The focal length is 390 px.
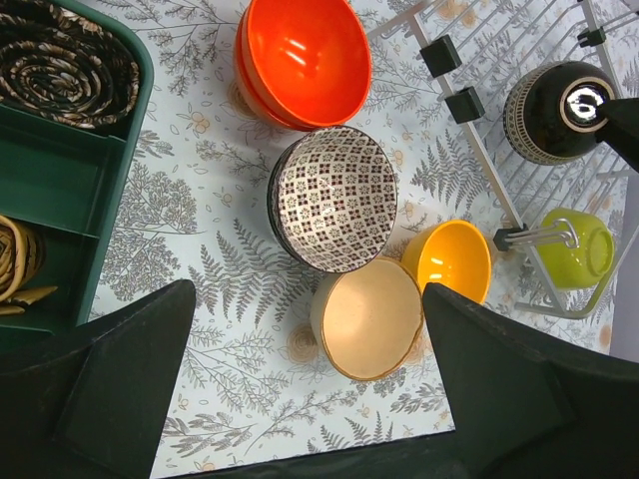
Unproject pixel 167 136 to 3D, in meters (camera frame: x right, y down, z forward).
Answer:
(-0.117, -0.087, 0.316)

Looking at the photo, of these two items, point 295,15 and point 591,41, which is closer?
point 295,15

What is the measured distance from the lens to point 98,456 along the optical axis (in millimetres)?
84

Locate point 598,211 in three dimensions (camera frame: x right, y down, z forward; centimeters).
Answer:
(48.7, -5.5, 65.7)

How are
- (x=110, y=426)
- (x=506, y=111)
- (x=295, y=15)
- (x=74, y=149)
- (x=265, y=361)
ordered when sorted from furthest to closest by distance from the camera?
1. (x=506, y=111)
2. (x=265, y=361)
3. (x=295, y=15)
4. (x=74, y=149)
5. (x=110, y=426)

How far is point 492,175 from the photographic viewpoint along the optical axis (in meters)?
0.414

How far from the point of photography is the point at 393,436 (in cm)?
45.0

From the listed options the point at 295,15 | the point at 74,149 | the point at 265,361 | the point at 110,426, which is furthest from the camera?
the point at 265,361

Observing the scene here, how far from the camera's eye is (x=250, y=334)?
0.358 metres

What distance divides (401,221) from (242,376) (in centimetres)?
23.7

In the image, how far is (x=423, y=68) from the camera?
0.449m

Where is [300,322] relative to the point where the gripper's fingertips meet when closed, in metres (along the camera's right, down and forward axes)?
(-0.010, 0.060, 0.234)

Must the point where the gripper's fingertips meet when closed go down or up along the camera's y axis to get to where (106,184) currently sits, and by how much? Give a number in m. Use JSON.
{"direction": "up", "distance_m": 0.061}

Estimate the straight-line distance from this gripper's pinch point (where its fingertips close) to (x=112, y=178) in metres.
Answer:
0.175

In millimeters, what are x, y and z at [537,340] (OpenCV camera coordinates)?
(51, 22, 88)

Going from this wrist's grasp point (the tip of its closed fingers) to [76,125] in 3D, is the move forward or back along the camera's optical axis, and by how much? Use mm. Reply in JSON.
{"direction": "forward", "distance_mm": 75}

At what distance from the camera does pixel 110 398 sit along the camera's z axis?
0.292 ft

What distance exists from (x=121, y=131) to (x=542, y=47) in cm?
59.6

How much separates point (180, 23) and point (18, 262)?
22.4 cm

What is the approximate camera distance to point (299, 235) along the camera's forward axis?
342 millimetres

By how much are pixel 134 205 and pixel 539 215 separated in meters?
0.540

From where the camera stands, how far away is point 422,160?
45.4cm

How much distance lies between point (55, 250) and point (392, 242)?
0.316 m

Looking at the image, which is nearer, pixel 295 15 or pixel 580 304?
pixel 295 15

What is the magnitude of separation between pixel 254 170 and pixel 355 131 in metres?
0.100

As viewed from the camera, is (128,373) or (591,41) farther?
(591,41)

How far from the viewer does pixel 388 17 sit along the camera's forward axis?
0.421 metres
